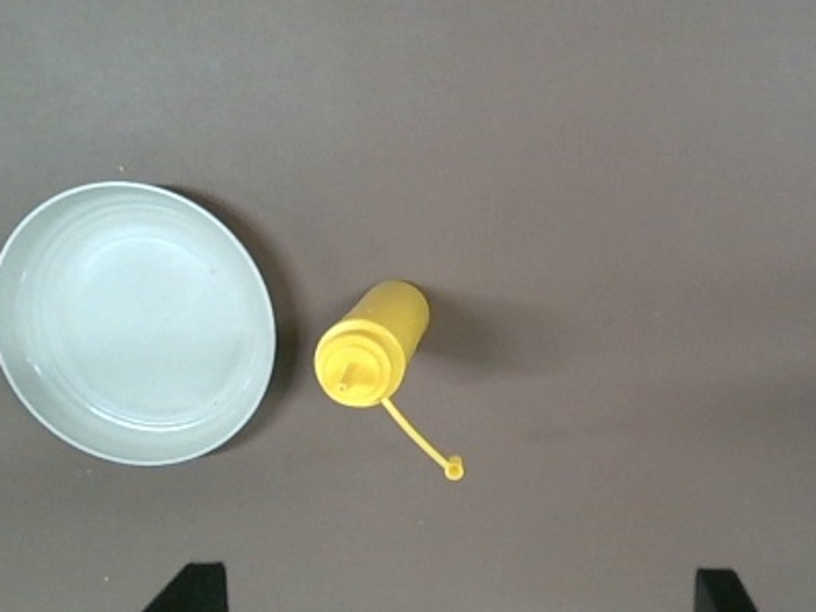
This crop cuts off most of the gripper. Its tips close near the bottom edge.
<question>You're trying to reach the yellow squeeze bottle. Move left or right?</question>
<answer>left</answer>
<question>Measured only along the gripper's pointing direction, how far away from the fingertips is the yellow squeeze bottle? A rough figure will do.</question>
<answer>25 centimetres</answer>
